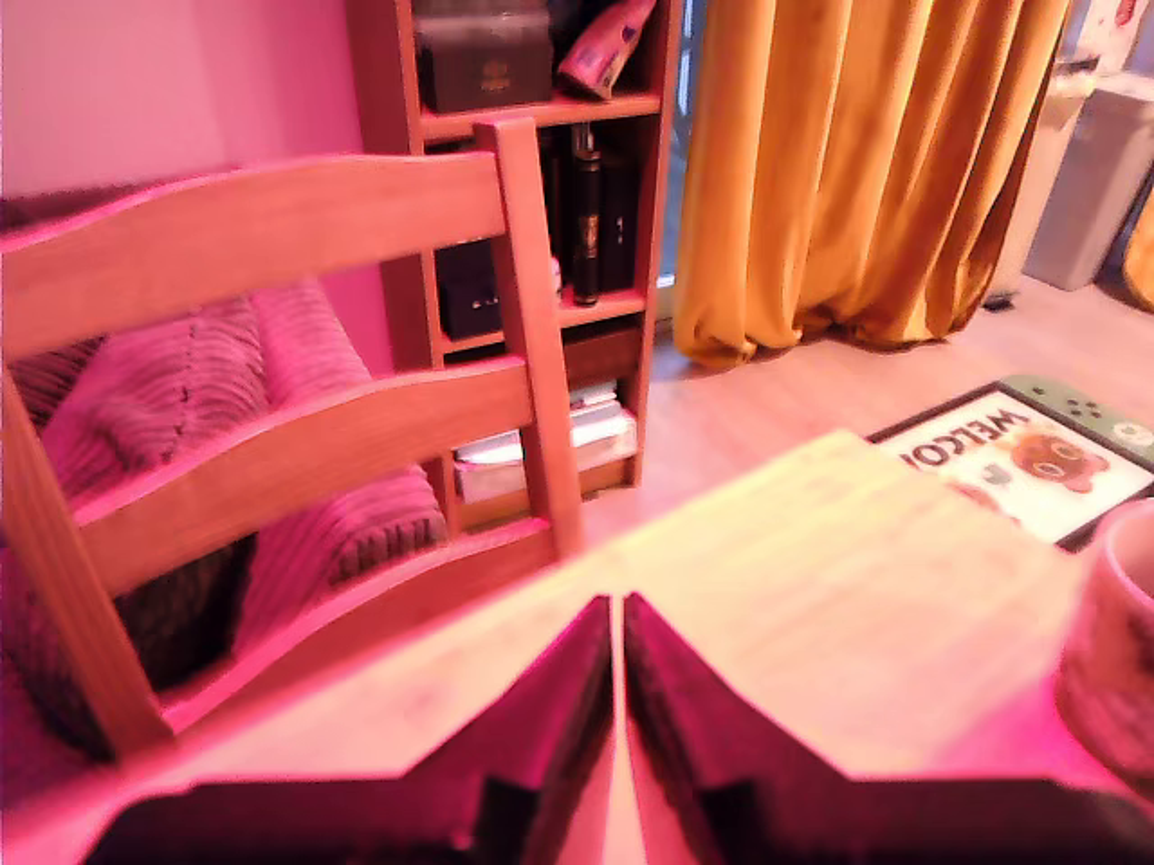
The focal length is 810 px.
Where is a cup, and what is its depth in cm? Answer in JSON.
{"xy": [1104, 694], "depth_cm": 30.1}
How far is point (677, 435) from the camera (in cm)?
171.4
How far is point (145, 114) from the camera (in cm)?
108.8
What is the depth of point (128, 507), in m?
0.415
